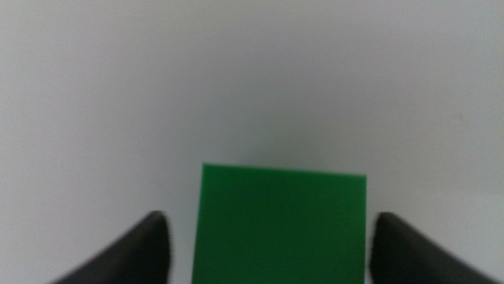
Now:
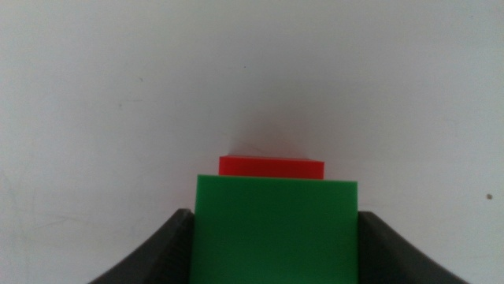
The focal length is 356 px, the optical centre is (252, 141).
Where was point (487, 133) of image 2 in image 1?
out of view
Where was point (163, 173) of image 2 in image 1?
out of view
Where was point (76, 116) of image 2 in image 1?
out of view
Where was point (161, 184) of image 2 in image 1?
out of view
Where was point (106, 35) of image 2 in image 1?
out of view
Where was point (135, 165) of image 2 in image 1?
out of view
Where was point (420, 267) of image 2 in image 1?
on the gripper
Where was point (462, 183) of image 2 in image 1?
out of view
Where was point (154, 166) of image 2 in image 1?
out of view
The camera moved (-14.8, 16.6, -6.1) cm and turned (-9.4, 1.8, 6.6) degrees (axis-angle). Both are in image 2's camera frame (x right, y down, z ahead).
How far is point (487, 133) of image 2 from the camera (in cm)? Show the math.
Match in image 1: out of view, so can't triangulate
Depth ~ 21.9 cm
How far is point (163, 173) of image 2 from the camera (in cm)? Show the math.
Match in image 1: out of view, so can't triangulate
Depth ~ 22.3 cm
